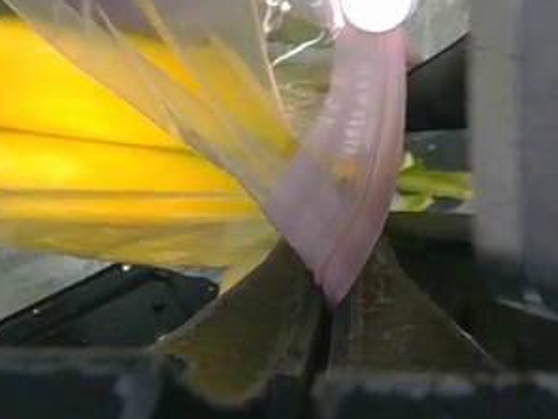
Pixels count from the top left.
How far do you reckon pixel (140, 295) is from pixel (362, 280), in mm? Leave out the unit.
341
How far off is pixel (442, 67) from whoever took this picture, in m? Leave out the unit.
0.17
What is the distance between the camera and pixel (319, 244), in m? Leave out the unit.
0.12
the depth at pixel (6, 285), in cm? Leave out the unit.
42
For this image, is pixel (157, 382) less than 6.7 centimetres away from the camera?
yep
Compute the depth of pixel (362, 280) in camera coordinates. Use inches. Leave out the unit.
4
